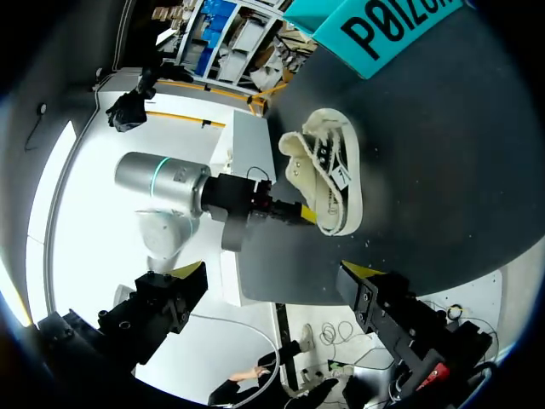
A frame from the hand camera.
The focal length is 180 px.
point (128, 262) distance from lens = 109.6 centimeters
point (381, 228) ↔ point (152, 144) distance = 206.1 centimeters
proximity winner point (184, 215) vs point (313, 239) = point (184, 215)
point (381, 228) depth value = 25.2 centimeters
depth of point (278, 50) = 145.3 centimeters
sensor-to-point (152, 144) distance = 153.1 centimeters
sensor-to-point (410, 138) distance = 20.7 centimeters
